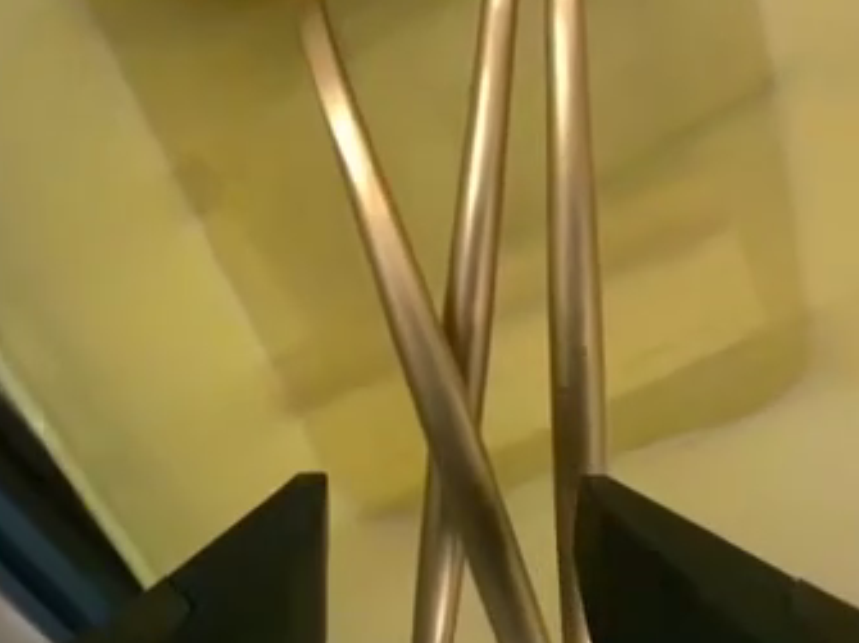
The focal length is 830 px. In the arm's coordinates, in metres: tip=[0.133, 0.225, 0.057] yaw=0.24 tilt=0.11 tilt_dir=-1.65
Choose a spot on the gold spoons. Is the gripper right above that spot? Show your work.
Gold spoons: pixel (455, 382)
Where the gripper would land: (453, 483)
Gap right in the picture: about 0.000 m
Gap up in the picture: about 0.011 m
Picture right, in the arm's axes = (cos(yaw), sin(yaw)) = (cos(0.24), sin(0.24)) = (0.971, 0.238)
Picture up, in the arm's axes = (-sin(yaw), cos(yaw)) = (-0.238, 0.971)
Move = gap right * picture right + gap up * picture up = 0.000 * (0.971, 0.238) + 0.011 * (-0.238, 0.971) = (-0.003, 0.011) m
New position = tip + move = (0.133, 0.225) + (-0.003, 0.011) = (0.130, 0.236) m
Distance to move = sqrt((-0.003)^2 + 0.011^2) = 0.011 m
Lined up (within 0.02 m)? 0.011 < 0.02, so yes
